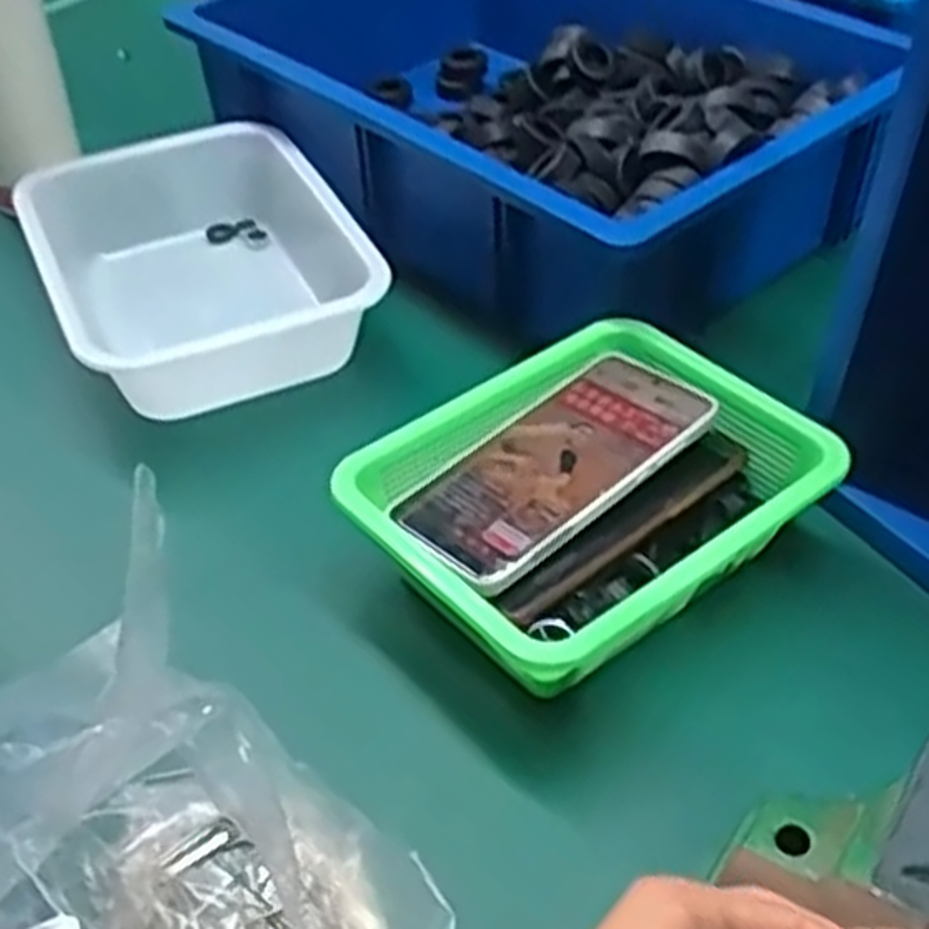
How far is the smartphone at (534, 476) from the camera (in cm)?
57.0
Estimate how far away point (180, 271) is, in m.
0.704
